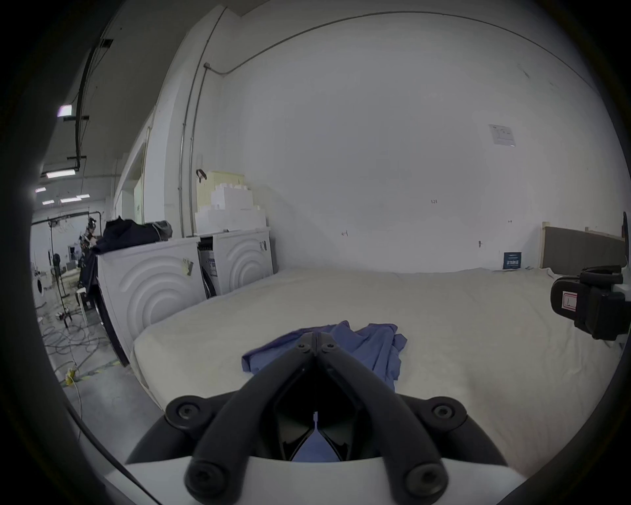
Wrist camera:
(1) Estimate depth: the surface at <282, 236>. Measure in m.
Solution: 1.568m
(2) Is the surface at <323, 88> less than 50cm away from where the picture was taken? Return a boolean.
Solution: False
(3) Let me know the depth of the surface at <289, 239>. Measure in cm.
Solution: 154.7cm
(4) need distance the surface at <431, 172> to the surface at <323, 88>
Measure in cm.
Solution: 112.2cm
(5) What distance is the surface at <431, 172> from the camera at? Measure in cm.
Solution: 101.0cm
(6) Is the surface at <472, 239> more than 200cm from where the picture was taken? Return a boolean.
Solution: False
